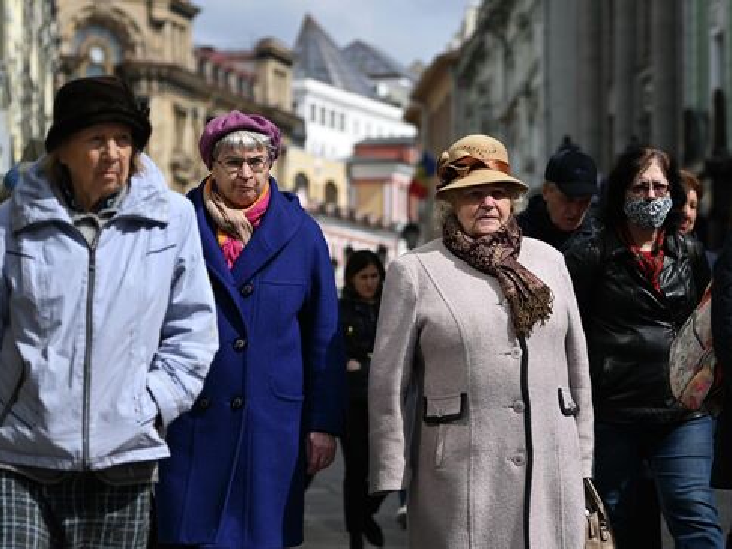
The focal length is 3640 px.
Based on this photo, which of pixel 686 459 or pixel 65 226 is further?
pixel 686 459

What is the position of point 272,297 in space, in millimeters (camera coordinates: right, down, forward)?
(-311, 75, 12143)

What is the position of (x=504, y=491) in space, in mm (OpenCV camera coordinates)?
(442, 691, 11629)

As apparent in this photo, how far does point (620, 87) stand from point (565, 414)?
216 feet

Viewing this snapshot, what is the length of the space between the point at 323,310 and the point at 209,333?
2.00 metres

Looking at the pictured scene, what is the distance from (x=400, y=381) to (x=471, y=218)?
65 cm

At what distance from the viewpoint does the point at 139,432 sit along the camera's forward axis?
9725 mm

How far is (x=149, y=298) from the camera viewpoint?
32.5ft

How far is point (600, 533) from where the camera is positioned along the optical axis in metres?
11.9

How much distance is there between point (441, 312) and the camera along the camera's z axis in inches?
466

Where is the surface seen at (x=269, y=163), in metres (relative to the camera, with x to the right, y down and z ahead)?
(-0.33, -0.38, 12.39)

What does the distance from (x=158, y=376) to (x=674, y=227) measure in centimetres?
531

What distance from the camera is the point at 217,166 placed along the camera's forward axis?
12.4 m

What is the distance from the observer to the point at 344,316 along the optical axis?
866 inches

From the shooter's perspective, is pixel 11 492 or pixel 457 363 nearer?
pixel 11 492

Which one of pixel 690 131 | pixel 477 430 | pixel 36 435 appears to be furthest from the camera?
pixel 690 131

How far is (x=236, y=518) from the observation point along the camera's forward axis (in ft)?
38.9

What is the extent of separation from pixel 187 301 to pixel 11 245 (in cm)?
59

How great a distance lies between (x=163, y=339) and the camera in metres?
10.2

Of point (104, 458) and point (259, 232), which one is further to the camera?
point (259, 232)

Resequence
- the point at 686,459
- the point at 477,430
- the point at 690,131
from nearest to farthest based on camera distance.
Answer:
the point at 477,430 < the point at 686,459 < the point at 690,131

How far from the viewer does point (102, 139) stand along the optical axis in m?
10.1

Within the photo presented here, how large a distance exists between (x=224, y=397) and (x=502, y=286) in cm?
99
